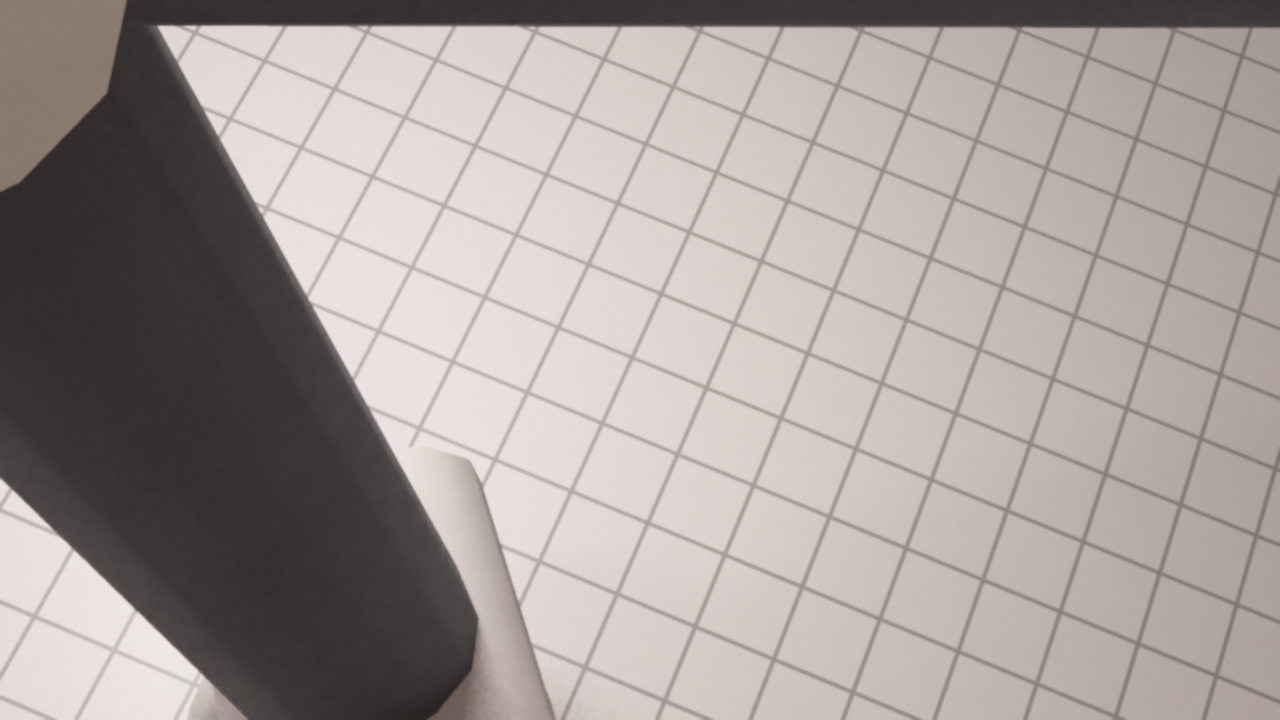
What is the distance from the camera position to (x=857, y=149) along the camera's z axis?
1.030 metres

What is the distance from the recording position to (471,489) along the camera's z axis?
30.34 inches

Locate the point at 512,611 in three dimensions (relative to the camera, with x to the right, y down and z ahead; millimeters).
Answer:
(-42, 83, 754)

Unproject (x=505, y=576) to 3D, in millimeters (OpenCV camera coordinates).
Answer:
(-45, 72, 762)

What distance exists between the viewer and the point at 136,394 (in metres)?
0.452

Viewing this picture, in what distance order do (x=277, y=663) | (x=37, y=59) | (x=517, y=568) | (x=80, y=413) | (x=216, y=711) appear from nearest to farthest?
(x=37, y=59) < (x=80, y=413) < (x=277, y=663) < (x=216, y=711) < (x=517, y=568)

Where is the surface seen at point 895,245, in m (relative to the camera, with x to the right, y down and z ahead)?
(0.113, -0.051, 1.009)

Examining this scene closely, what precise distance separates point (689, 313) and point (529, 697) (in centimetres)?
28.3

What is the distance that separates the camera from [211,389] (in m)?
0.469

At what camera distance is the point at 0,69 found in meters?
0.314

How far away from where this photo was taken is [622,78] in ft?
3.388

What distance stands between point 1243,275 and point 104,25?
2.592ft

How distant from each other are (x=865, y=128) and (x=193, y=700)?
40.2cm

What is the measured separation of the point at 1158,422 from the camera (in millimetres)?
984

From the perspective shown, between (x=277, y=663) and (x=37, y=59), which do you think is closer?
(x=37, y=59)

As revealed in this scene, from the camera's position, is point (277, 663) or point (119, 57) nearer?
point (119, 57)

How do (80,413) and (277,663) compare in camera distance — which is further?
(277,663)

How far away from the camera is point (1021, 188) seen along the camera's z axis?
3.382ft

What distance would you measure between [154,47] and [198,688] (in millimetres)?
481

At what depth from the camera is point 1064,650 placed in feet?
3.052

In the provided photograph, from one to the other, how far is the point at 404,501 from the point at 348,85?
430 millimetres

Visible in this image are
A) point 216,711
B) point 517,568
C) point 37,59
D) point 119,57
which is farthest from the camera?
point 517,568

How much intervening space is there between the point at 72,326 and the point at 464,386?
53.5 cm
